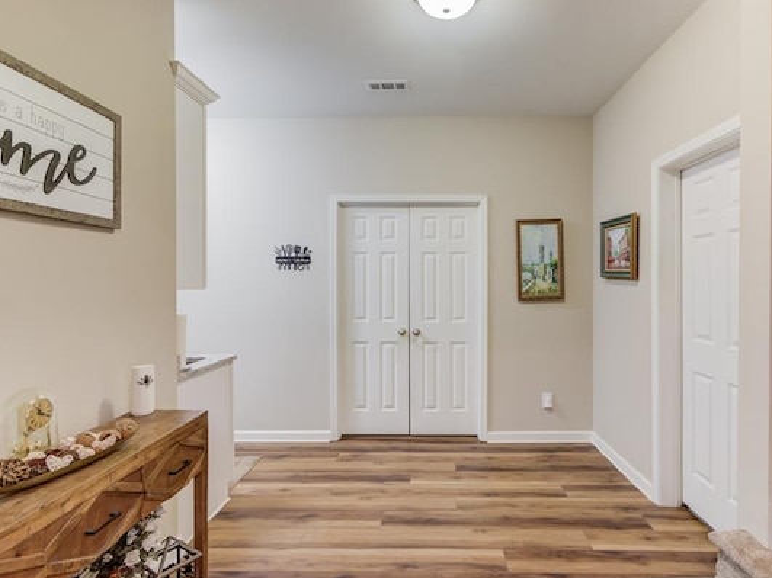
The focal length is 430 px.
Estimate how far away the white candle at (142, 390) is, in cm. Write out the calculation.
Edges: (142, 364), (142, 416)
True size ≈ 20.7 cm
Size in the image = 416 - 364 = 52 px
Depth = focal length × true size / size in the image = 430 × 20.7 / 52 = 171.2 cm
